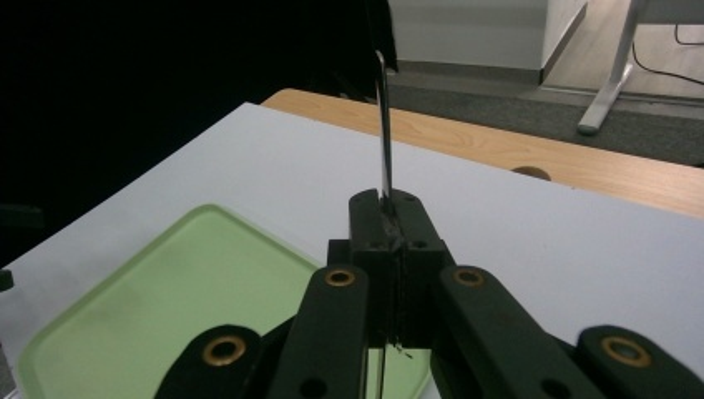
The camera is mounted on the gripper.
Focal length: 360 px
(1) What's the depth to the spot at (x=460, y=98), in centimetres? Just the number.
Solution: 171.7
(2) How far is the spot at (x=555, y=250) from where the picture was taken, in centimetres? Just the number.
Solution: 34.1
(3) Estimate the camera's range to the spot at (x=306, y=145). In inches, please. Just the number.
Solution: 22.3
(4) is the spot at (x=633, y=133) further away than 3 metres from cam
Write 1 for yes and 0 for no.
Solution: 0
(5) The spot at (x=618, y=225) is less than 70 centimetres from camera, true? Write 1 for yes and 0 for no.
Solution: 1
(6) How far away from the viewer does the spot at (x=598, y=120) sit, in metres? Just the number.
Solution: 1.333
